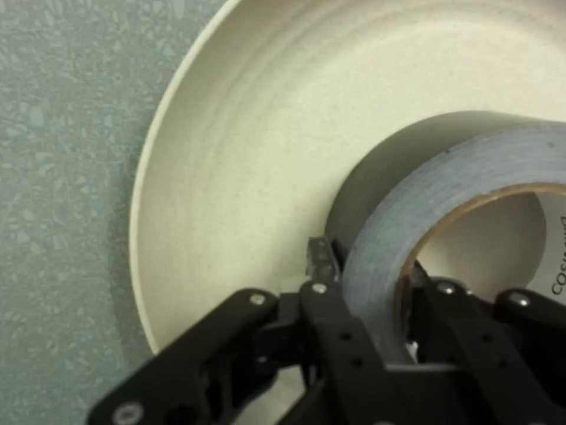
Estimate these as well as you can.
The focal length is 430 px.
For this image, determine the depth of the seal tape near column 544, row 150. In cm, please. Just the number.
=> 12.3
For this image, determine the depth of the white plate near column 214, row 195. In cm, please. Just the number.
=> 17.3
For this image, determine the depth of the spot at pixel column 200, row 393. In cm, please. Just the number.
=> 8.9
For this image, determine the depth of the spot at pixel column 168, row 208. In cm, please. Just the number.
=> 15.8
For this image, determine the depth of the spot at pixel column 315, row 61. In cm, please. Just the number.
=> 16.4
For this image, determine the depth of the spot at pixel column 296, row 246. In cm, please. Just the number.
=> 19.0
